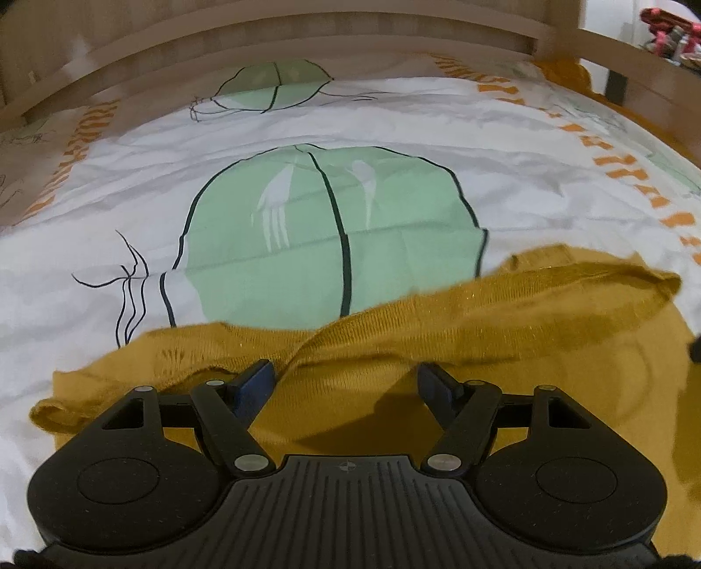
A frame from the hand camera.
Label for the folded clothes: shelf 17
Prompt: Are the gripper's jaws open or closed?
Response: open

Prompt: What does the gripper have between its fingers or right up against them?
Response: mustard-yellow fabric

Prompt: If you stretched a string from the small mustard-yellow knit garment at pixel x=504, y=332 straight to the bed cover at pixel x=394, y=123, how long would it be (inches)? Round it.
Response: 11

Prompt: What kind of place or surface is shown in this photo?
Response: a bed with a printed cover

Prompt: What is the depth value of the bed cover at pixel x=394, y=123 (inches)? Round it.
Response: 13

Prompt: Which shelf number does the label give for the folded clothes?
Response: 17

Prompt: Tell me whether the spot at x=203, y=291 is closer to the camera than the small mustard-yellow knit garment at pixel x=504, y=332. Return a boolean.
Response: false

